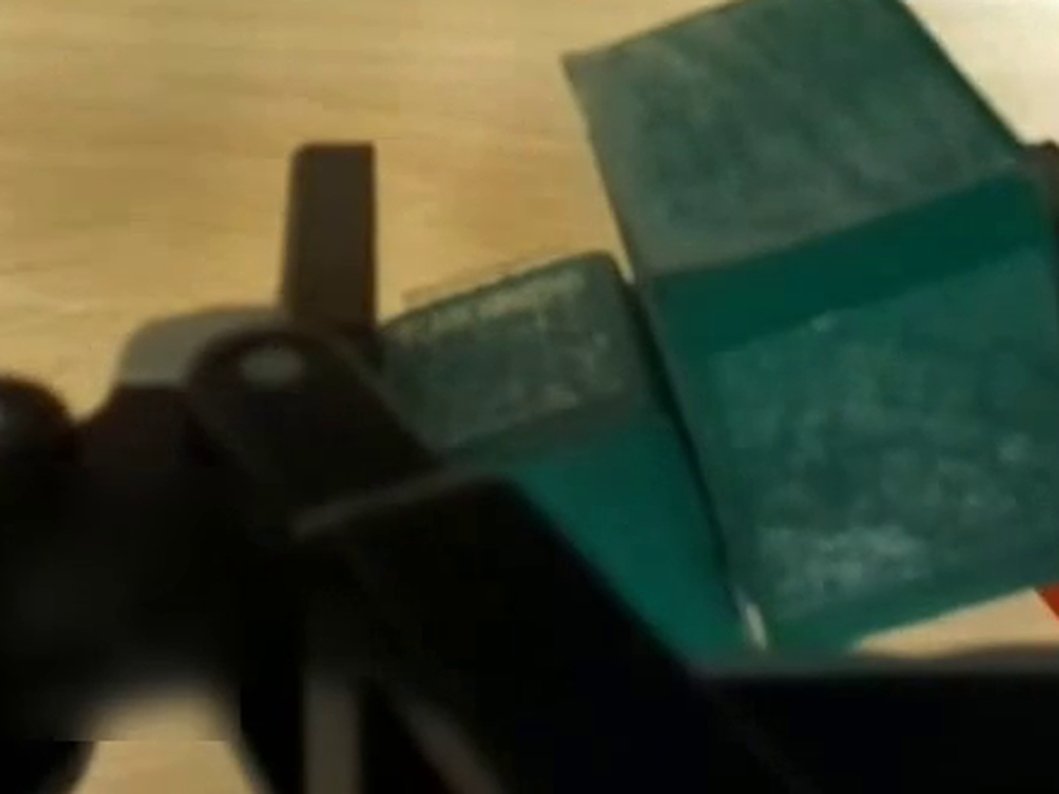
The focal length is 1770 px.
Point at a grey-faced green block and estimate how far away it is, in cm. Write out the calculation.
Location: (833, 217)
Opposite edges: (664, 364), (1056, 237)
Size in the image = √((1056 - 664)² + (364 - 237)²) = 412 px
Actual size ≈ 3.0 cm
Depth = focal length · actual size / size in the image = 1770 · 3.0 / 412 = 12.9 cm
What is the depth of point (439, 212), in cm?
22.3
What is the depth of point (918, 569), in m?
0.137
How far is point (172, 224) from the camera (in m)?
0.219
